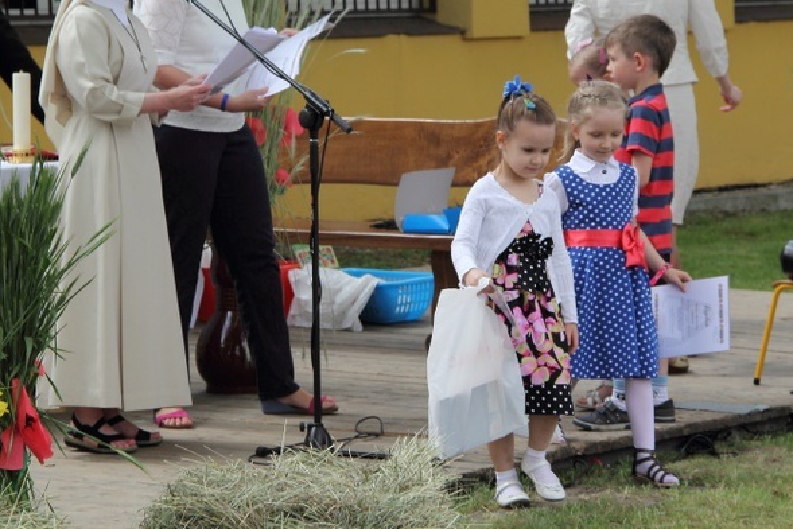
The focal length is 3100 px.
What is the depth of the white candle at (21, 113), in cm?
1075.0
